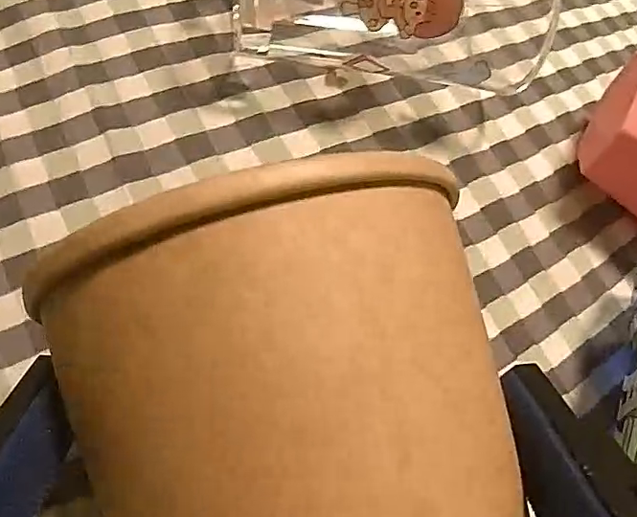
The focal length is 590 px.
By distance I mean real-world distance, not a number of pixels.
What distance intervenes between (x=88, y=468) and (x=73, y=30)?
0.490 feet

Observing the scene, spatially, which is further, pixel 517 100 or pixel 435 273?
pixel 517 100

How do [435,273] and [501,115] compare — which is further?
[501,115]

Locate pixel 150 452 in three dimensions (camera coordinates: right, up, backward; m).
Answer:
(-0.023, -0.027, -0.077)

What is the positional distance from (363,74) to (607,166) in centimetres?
9.3

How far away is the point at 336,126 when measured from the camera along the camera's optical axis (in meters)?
0.188

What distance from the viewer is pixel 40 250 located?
14.7 cm

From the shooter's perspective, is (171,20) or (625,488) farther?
(171,20)

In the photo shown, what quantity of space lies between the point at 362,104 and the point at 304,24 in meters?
0.043

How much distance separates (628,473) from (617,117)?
0.471ft

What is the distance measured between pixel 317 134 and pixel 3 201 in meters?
0.098

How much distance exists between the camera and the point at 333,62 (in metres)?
0.194

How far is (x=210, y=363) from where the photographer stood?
75mm

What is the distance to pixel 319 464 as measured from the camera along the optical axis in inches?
2.90

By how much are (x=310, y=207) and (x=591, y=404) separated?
0.138 m

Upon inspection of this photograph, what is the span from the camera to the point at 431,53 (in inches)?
6.60

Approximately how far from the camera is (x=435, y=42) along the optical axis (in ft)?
0.541

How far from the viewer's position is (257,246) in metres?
0.076

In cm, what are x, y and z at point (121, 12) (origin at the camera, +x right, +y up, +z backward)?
(-6.8, 8.5, -18.4)

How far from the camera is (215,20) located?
0.634 feet

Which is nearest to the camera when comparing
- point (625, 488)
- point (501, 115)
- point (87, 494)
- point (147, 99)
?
point (625, 488)

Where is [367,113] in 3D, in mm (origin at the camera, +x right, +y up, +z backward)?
(17, 48, -193)

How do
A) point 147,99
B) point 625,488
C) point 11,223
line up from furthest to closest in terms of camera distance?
point 147,99, point 11,223, point 625,488
